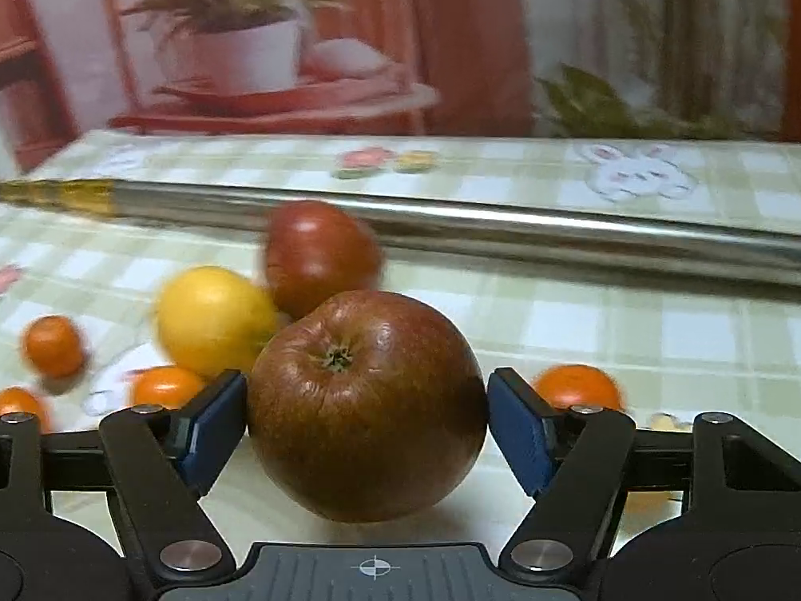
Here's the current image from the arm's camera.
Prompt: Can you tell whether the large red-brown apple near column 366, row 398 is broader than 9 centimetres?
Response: No

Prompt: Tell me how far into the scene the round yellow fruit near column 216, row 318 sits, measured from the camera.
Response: Approx. 25.3 centimetres

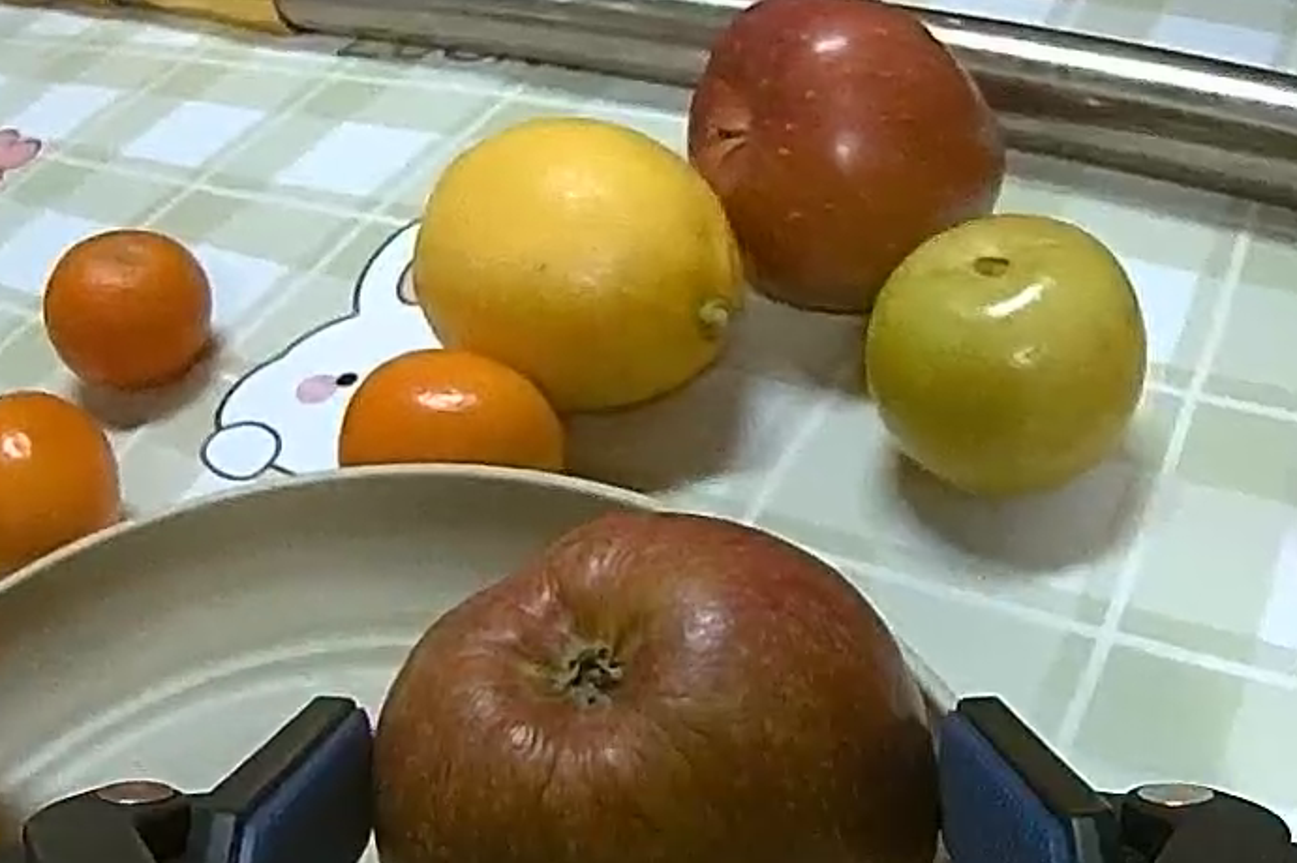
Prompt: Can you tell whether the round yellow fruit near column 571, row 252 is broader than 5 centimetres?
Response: Yes

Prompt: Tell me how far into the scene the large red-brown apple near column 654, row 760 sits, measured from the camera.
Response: Approx. 12.3 centimetres

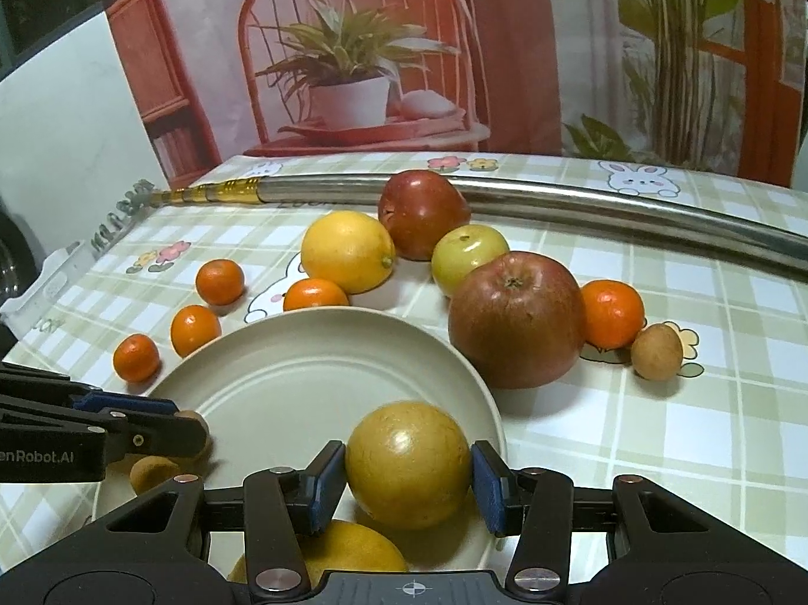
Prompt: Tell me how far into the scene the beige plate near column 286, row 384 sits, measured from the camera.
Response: Approx. 23.3 centimetres

